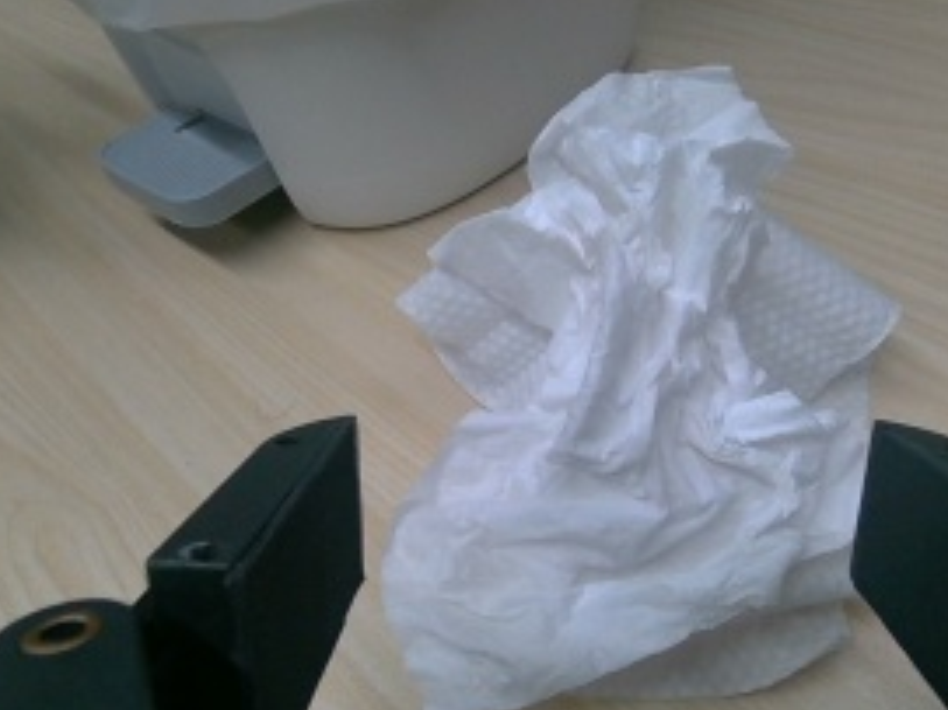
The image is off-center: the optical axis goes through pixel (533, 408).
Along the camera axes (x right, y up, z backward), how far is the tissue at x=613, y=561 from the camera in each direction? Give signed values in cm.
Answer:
1.5, -2.9, -14.3
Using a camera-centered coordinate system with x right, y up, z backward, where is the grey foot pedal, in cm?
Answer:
-11.3, 8.1, -25.2
